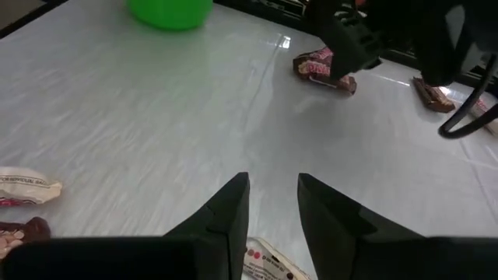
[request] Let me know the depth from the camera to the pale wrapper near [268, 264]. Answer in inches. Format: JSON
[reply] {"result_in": 7.2}
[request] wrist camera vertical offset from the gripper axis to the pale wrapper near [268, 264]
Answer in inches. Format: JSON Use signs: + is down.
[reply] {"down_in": 3.6}
